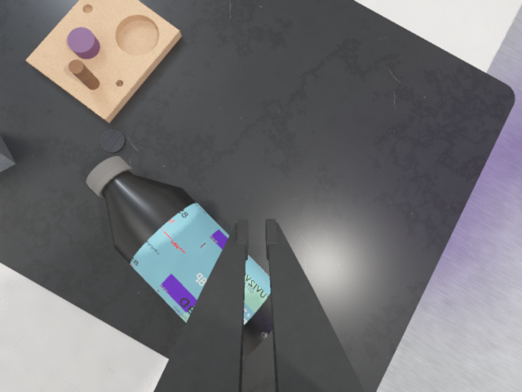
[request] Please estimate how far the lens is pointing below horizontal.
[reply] 83 degrees.
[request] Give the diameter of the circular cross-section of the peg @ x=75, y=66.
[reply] 1 centimeter.
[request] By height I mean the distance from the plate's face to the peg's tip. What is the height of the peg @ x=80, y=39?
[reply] 1 centimeter.
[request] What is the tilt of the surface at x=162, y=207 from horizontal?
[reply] 28 degrees.
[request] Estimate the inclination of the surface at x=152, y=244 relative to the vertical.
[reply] 79 degrees.
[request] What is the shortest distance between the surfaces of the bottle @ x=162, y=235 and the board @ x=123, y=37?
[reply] 4 centimeters.
